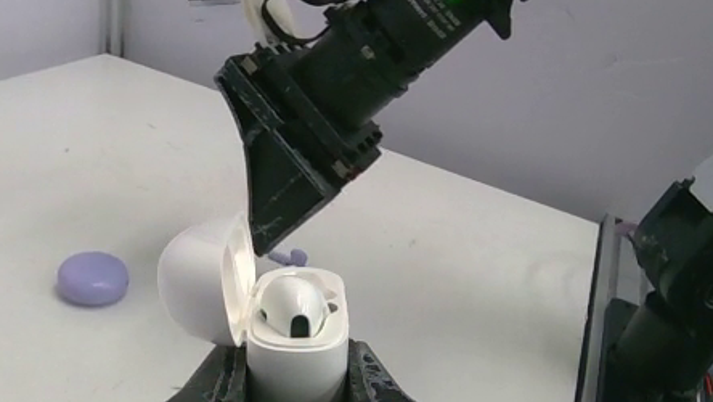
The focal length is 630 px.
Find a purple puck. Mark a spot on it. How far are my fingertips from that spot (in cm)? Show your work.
Where the fingertips would meet: at (299, 356), depth: about 14.9 cm
Purple puck: at (90, 277), depth: about 44.5 cm
Ahead = object depth - fingertip depth = 44.5 - 14.9 = 29.6 cm
Right of the fingertips: about -14.8 cm
Down from the fingertips: about -2.0 cm
Straight-line distance = sqrt(ahead^2 + right^2 + down^2) = sqrt(29.6^2 + (-14.8)^2 + (-2.0)^2) = 33.2 cm
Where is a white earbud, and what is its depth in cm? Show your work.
Location: (293, 304)
Opposite edges: (264, 292), (323, 322)
Span in pixels = sqrt((323 - 264)^2 + (322 - 292)^2) = 66 px
Physical span: about 1.3 cm
Depth = focal length * physical span / span in pixels = 630 * 1.3 / 66 = 12.4 cm
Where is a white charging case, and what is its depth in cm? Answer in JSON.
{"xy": [211, 293], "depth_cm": 11.8}
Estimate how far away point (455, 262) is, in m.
0.585
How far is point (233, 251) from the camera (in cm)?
12.5
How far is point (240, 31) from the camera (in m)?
0.846
